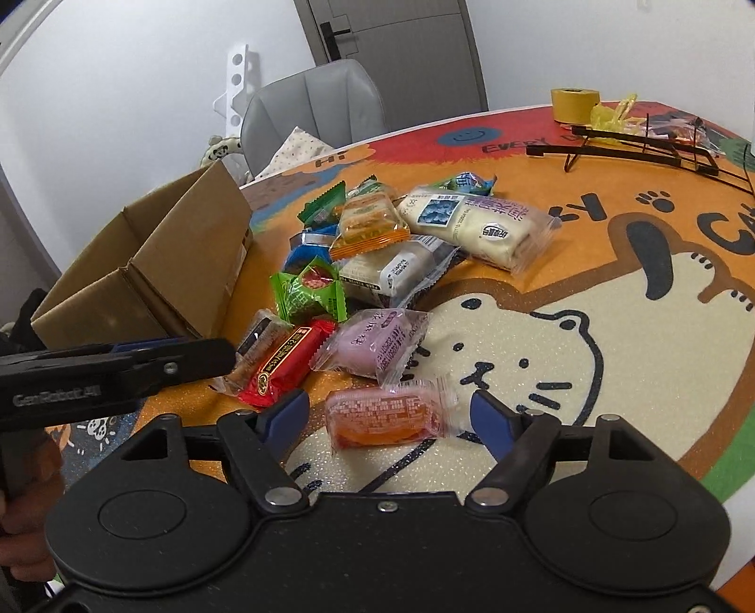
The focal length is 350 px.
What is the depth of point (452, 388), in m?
0.170
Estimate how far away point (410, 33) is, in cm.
147.7
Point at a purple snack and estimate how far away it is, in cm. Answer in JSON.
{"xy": [378, 342], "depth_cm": 17.3}
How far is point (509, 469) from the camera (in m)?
0.066
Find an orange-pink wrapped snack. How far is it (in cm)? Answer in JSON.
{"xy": [385, 415], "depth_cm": 15.2}
